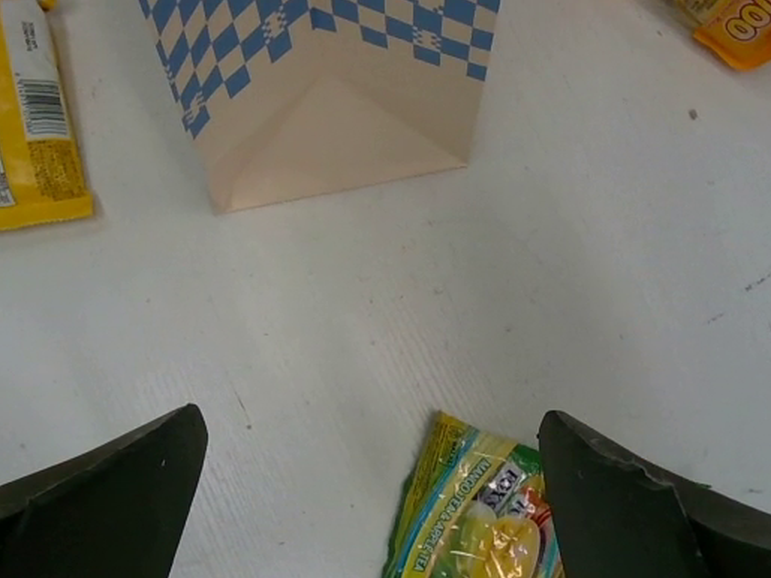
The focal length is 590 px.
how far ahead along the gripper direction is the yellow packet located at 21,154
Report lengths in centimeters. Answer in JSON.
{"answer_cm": 19.6}
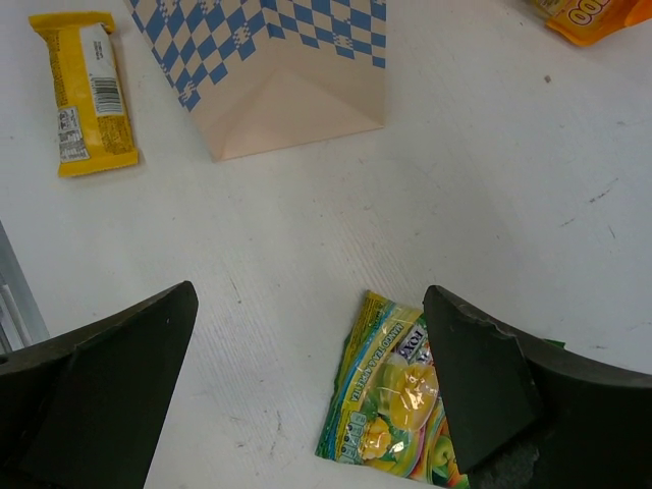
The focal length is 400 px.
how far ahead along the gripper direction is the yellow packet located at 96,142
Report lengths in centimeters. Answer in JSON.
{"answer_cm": 19.4}
